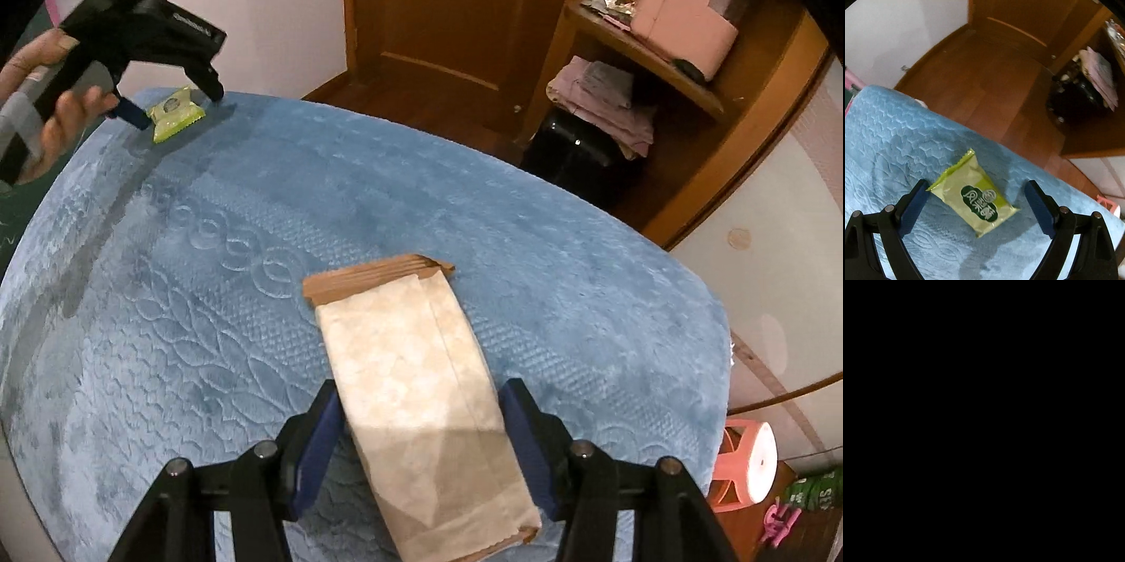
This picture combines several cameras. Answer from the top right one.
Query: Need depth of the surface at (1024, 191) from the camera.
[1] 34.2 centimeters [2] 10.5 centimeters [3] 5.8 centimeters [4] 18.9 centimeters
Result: 2
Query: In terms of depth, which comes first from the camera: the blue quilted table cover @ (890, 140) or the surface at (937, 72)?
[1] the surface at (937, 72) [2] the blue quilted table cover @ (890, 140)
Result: 2
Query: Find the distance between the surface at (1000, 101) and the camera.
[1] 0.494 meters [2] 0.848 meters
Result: 2
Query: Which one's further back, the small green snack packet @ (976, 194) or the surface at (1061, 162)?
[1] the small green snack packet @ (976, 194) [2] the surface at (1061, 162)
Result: 2
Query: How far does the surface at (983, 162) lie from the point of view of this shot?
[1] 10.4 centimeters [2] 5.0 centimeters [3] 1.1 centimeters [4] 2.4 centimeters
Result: 1
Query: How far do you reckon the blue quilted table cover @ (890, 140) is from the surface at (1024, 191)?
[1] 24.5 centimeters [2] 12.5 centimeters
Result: 2
